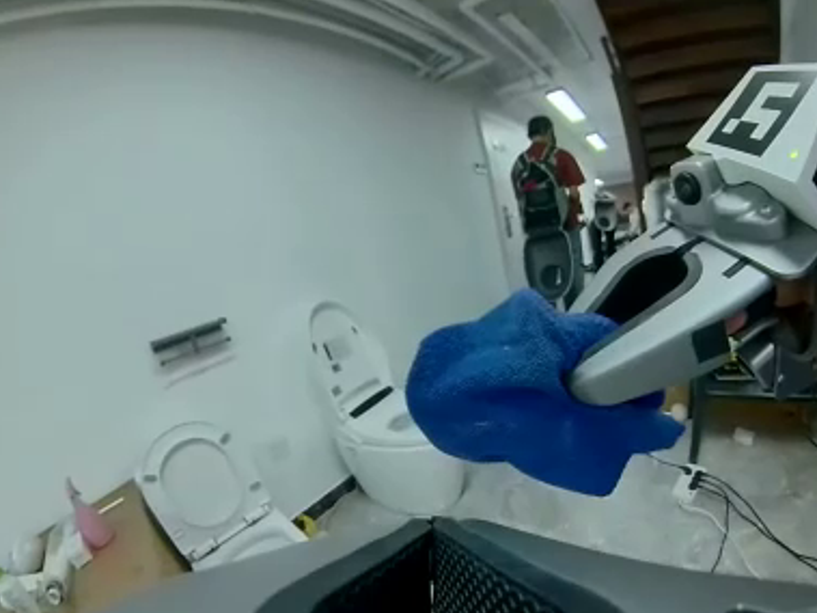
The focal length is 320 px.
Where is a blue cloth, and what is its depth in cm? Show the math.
Position in the image: (488, 396)
Edge pixels: (523, 471), (575, 313)
Apparent span = √((575 − 523)² + (471 − 313)²) = 166 px
Real span ≈ 8.5 cm
Distance = focal length × real span ÷ apparent span = 320 × 8.5 ÷ 166 = 16.4 cm
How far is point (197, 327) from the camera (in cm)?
108.9
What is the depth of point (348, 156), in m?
1.714
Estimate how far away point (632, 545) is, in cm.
101.2
